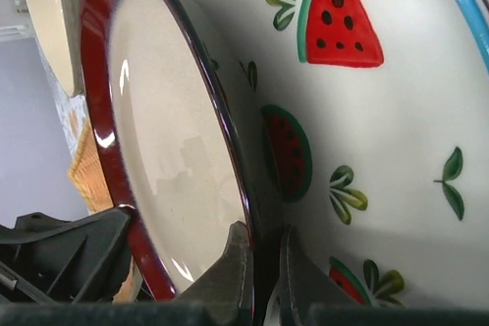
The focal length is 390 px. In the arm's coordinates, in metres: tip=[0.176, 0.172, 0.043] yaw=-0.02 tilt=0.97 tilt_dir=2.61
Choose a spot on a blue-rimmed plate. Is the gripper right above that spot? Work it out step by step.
Blue-rimmed plate: pixel (370, 50)
Spot straight below the gripper: (304, 219)
Error right in the image ~ 0.027 m
Error up in the image ~ 0.069 m
Image right, in the arm's axes = (cos(yaw), sin(yaw)) = (cos(-0.02), sin(-0.02)) = (1.000, -0.020)
Image up, in the arm's axes = (-sin(yaw), cos(yaw)) = (0.020, 1.000)
Move = error right * image right + error up * image up = 0.027 * (1.000, -0.020) + 0.069 * (0.020, 1.000) = (0.028, 0.068) m
Goal = tip + move = (0.176, 0.172) + (0.028, 0.068) = (0.204, 0.240) m
Length of the move = sqrt(0.028**2 + 0.068**2) = 0.074 m
Lined up (within 0.02 m)? 0.074 >= 0.02, so no
